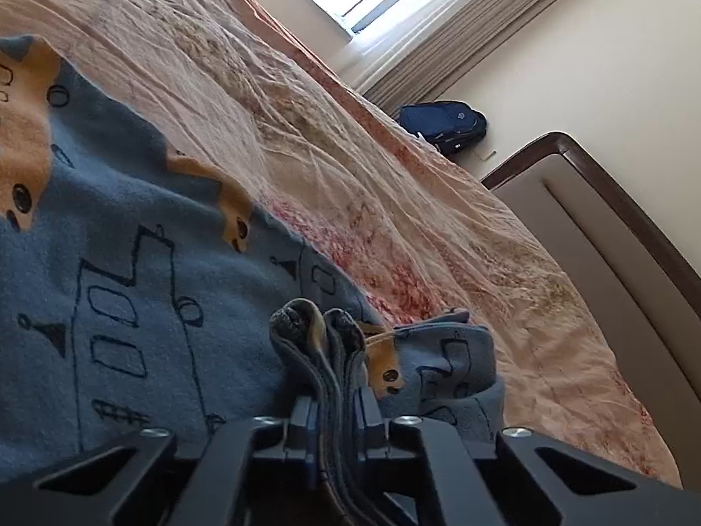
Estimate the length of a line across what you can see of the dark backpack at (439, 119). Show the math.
True size ≈ 38.0 cm
Edges: (416, 104), (476, 143)
Size in pixels = √((476 - 416)² + (143 - 104)²) = 72 px
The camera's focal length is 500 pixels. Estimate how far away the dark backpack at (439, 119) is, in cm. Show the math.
Distance = focal length × true size / size in pixels = 500 × 38.0 / 72 = 263.9 cm
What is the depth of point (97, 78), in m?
0.187
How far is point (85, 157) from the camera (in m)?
0.147
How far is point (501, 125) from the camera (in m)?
2.462
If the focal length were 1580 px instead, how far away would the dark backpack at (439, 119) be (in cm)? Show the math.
Distance = focal length × true size / size in pixels = 1580 × 38.0 / 72 = 833.9 cm
